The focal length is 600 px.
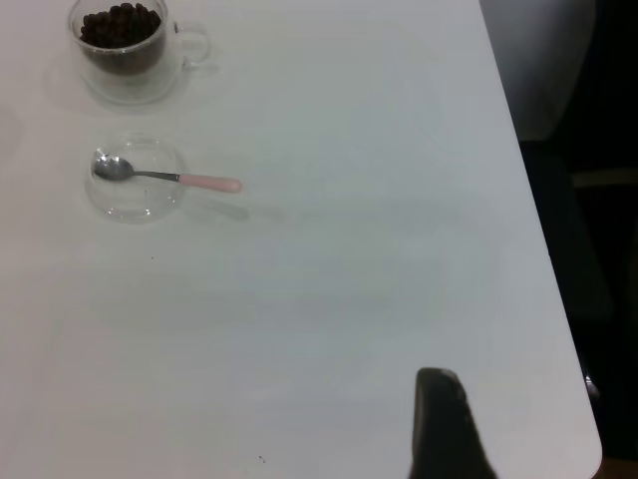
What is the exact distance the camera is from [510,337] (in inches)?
18.82

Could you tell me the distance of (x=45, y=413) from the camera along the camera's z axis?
1.436 feet

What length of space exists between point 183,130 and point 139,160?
5.0 cm

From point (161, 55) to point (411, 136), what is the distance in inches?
9.69

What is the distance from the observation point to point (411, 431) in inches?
17.35

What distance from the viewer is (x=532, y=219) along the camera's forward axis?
531 mm

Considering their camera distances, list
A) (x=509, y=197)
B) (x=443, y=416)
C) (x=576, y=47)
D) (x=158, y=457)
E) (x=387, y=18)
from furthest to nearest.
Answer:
(x=576, y=47) > (x=387, y=18) > (x=509, y=197) > (x=158, y=457) > (x=443, y=416)

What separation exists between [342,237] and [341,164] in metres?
0.076

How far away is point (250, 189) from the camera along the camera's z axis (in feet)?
1.756

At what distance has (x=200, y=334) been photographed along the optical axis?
47.0 cm

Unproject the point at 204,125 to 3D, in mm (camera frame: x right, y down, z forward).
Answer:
(-102, -112, 567)

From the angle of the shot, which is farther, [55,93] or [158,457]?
[55,93]

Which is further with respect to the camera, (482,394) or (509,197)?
(509,197)

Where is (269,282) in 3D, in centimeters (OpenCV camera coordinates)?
(-3.6, 3.1, 49.3)

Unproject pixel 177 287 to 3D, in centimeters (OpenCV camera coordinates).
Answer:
(-10.9, 3.4, 48.8)

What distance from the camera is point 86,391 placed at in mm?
446

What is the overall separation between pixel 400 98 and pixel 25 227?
0.357 meters

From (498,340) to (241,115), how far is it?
0.306 metres

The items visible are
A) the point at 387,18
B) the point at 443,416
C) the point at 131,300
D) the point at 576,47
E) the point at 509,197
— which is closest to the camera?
the point at 443,416

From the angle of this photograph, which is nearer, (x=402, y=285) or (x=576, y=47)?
(x=402, y=285)

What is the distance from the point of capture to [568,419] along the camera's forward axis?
17.68 inches

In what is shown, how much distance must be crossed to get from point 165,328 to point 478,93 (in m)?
0.370

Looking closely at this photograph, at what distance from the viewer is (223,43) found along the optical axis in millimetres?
617
